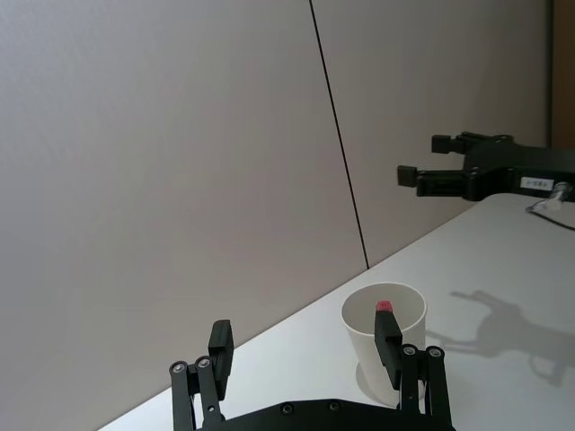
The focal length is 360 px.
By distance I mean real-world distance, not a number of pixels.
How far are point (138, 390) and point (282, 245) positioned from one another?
0.282m

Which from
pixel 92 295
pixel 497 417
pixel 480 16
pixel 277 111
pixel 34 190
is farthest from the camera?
pixel 480 16

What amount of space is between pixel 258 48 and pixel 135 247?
1.000 feet

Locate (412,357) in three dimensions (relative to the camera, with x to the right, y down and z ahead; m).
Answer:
(0.054, 0.065, 0.154)

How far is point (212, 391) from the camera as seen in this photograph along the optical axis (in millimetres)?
149

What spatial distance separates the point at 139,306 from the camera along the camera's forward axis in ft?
1.513

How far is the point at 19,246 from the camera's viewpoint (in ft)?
1.255

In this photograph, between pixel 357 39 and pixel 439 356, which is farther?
pixel 357 39

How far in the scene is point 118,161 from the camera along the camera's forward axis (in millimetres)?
416

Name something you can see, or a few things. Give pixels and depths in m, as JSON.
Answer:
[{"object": "cup", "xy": [357, 346], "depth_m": 0.353}]

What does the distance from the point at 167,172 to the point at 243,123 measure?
4.73 inches

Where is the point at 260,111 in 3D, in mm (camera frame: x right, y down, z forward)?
(-39, -136, 491)

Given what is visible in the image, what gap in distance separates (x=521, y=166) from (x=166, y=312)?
0.441m

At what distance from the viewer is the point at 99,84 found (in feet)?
1.285

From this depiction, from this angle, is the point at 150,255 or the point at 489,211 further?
the point at 489,211

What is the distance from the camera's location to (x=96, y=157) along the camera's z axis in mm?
404

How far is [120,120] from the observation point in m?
0.409

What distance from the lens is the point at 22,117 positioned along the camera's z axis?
0.363m
